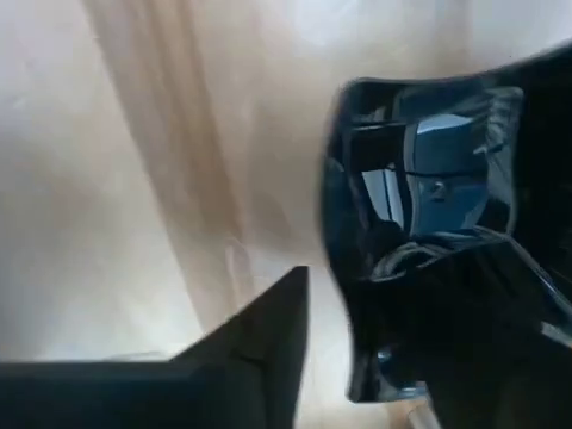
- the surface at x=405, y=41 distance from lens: 95 mm
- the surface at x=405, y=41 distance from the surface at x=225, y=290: 86 mm
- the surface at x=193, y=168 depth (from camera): 102 mm
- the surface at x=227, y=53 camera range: 92 mm
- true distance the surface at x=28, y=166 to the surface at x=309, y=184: 68 mm
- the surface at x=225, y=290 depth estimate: 119 mm
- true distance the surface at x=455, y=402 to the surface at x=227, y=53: 90 mm
